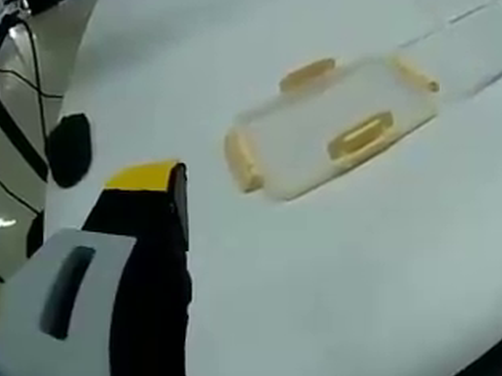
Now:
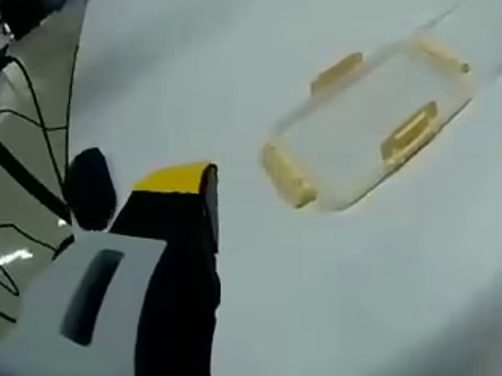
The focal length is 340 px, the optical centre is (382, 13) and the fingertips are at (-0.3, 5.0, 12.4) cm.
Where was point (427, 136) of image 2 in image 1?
[383, 144]
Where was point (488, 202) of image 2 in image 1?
[431, 215]
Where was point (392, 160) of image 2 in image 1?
[341, 161]
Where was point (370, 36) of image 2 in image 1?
[353, 46]
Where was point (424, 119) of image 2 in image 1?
[377, 126]
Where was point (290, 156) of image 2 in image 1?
[248, 145]
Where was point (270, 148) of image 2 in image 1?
[234, 136]
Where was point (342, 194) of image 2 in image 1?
[289, 186]
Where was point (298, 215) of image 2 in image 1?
[245, 200]
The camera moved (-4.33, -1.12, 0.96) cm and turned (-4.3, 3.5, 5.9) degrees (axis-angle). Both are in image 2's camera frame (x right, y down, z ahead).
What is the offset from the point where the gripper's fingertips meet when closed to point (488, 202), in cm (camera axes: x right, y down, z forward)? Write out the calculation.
Match in image 1: (431, 215)
Lens distortion: too large to triangulate
Depth ~ 21.2 cm
Right of the camera ~ 7.7 cm
Down from the camera ~ 13.8 cm
Offset = (right, down, depth) - fingertips = (7.7, 13.8, 21.2) - (-0.3, 5.0, 12.4) = (8.0, 8.8, 8.8) cm
Between the fingers? no
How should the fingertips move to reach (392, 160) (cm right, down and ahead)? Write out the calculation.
Match in image 1: (341, 161)
Lens distortion: significant, but it mostly cancels in the depth
With the camera's turn undone = (341, 161) rotated by (4.3, -3.5, -5.9) degrees = (335, 137)
Disparity in x = 335 - 392 = -57 px
Pixels from centre = 335 - 382 = -47 px
Depth = (focal length * move right - pixels from centre * move ahead) / disparity = (340 * (-4.33) - (-47) * 0.96) / (-57) = (-1472.2 - (-45.12)) / (-57) = -1427.08 / (-57) = 25.0 cm
Right of the camera ~ 0.8 cm
Down from the camera ~ 11.6 cm
Offset = (right, down, depth) - fingertips = (0.8, 11.6, 25.0) - (-0.3, 5.0, 12.4) = (1.1, 6.6, 12.6) cm
Between the fingers? no
